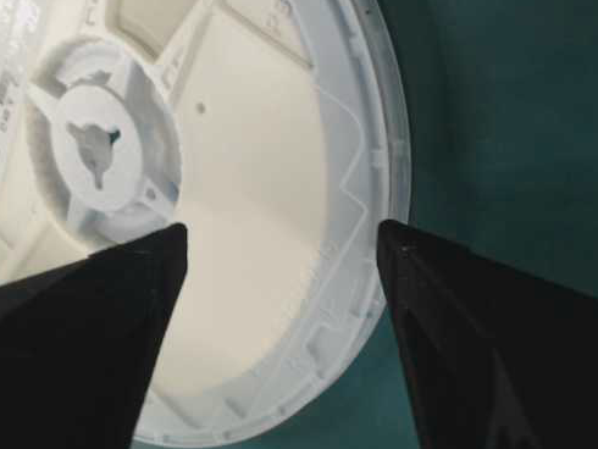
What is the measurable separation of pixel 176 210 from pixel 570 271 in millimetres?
97

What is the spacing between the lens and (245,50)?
0.585 feet

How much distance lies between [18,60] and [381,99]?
0.11m

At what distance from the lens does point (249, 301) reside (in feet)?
0.65

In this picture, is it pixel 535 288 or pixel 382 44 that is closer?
pixel 535 288

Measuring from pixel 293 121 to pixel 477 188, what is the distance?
43mm

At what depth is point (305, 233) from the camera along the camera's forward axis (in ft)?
0.60

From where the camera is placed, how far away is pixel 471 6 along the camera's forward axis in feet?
0.51

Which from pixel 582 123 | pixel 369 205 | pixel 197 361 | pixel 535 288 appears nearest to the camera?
pixel 535 288

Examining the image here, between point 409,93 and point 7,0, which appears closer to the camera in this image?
point 409,93

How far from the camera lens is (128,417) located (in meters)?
0.13

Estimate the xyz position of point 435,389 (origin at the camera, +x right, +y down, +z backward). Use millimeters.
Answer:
(22, 27, -128)

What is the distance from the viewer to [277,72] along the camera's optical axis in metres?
0.17

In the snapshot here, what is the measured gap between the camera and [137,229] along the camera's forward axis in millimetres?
216

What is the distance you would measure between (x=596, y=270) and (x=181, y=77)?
4.05 inches

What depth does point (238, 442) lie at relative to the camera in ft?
0.74

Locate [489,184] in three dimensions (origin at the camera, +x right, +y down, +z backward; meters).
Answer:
(0.039, -0.008, -0.164)

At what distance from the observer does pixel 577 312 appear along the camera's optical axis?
9.6cm

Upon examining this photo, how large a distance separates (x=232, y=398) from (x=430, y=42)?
10.6cm

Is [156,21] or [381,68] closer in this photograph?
[381,68]

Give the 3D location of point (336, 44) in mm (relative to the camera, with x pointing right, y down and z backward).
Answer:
(8, -37, -164)

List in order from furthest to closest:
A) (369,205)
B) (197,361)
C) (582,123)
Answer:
(197,361)
(369,205)
(582,123)
